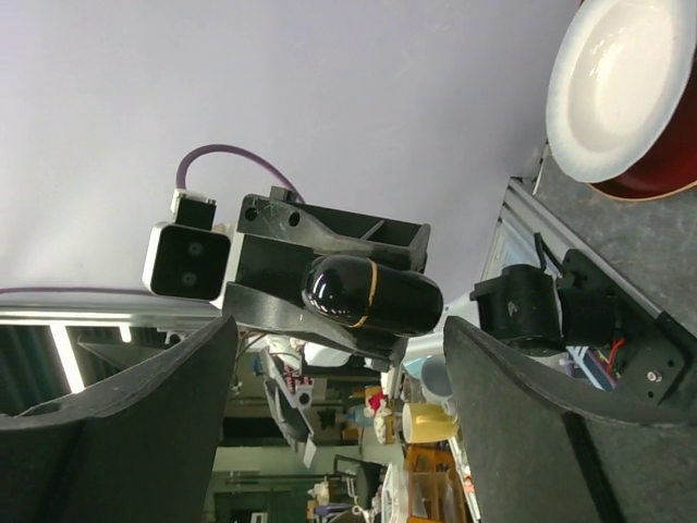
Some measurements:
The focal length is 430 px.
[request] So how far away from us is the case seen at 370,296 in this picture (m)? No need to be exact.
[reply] 0.13 m
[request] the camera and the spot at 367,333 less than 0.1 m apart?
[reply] No
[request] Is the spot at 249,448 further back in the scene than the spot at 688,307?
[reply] Yes
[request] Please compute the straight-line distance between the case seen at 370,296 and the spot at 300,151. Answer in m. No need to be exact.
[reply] 0.57 m
